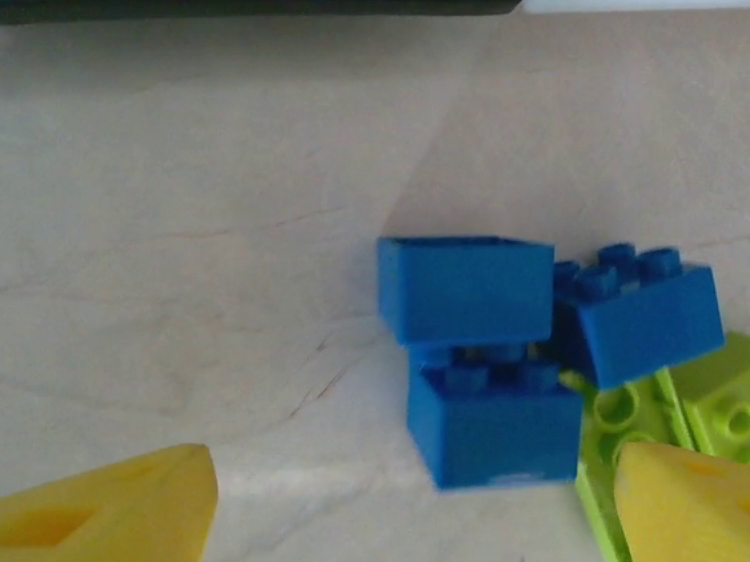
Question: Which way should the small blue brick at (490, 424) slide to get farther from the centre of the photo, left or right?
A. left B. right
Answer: B. right

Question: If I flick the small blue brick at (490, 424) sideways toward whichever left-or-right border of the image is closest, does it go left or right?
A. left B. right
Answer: B. right

